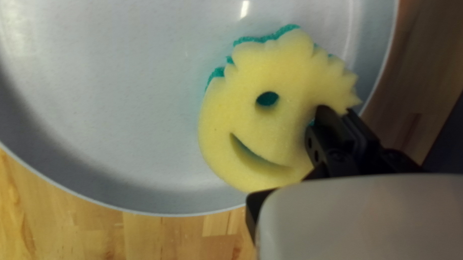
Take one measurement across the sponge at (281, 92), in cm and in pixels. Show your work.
Physical size ≈ 9.7 cm
Opposite edges: (221, 178), (316, 45)
Size in the image = √((316 - 221)² + (178 - 45)²) = 163 px
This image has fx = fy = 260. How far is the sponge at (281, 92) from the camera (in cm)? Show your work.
Depth = focal length · physical size / size in the image = 260 · 9.7 / 163 = 15.5 cm
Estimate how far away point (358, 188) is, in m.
0.075
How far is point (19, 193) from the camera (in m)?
0.189
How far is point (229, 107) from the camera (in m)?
0.146
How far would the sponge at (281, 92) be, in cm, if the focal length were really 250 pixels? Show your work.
Depth = focal length · physical size / size in the image = 250 · 9.7 / 163 = 14.9 cm
